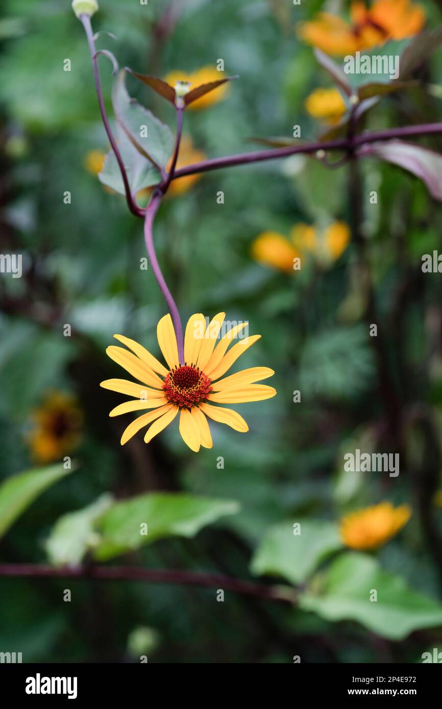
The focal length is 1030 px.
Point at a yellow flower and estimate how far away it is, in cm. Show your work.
Pixel: (187, 381)
Edge pixels: (100, 385), (272, 369)
Size in pixels = sqrt((272 - 100)**2 + (385 - 369)**2) = 173 px
Actual size ~ 6.2 cm
Depth = focal length * actual size / size in pixels = 1030 * 6.2 / 173 = 36.9 cm
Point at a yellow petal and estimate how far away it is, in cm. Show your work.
Pixel: (243, 394)
Edge pixels: (209, 398), (275, 390)
Size in pixels = sqrt((275 - 209)**2 + (398 - 390)**2) = 66 px
Actual size ~ 2.4 cm
Depth = focal length * actual size / size in pixels = 1030 * 2.4 / 66 = 37.5 cm
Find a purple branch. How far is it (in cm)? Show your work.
Pixel: (105, 118)
Edge pixels: (81, 15), (134, 214)
Size in pixels = sqrt((134 - 81)**2 + (214 - 15)**2) = 206 px
Actual size ~ 8.8 cm
Depth = focal length * actual size / size in pixels = 1030 * 8.8 / 206 = 44.0 cm
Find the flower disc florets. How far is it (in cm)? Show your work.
Pixel: (187, 386)
Edge pixels: (163, 386), (211, 386)
Size in pixels = 211 - 163 = 48 px
Actual size ~ 1.8 cm
Depth = focal length * actual size / size in pixels = 1030 * 1.8 / 48 = 38.6 cm
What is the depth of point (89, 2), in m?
0.442
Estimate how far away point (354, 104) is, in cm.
49.9
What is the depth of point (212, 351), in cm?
36.9
